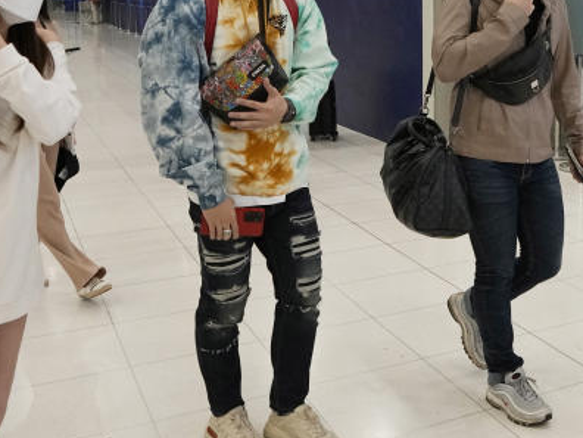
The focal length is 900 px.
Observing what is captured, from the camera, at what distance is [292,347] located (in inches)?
101

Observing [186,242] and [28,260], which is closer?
[28,260]

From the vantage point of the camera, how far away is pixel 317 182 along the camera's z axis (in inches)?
265

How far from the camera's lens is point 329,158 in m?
7.67

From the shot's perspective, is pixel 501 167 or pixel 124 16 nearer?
pixel 501 167

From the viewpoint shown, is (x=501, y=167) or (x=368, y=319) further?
(x=368, y=319)

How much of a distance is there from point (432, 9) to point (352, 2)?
1246mm

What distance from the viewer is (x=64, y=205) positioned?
621 cm

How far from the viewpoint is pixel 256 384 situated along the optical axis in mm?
3222

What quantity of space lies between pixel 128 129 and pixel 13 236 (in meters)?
7.88

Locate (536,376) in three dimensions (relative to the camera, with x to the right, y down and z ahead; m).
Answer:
(0.88, 0.57, 3.16)

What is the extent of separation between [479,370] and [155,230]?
9.06ft

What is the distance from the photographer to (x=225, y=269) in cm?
236

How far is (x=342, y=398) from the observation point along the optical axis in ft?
10.1

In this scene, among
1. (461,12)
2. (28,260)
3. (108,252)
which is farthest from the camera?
(108,252)

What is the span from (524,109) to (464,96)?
0.18m

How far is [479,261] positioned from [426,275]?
171cm

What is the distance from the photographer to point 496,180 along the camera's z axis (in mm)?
2604

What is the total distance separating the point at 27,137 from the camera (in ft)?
6.08

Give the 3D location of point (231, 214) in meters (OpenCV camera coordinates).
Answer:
(-0.14, -0.01, 2.24)

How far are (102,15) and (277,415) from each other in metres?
29.5

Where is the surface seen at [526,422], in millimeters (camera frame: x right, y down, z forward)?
(739, 640, 2757)

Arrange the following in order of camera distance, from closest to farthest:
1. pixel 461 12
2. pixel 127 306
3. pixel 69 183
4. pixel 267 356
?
pixel 461 12 → pixel 267 356 → pixel 127 306 → pixel 69 183
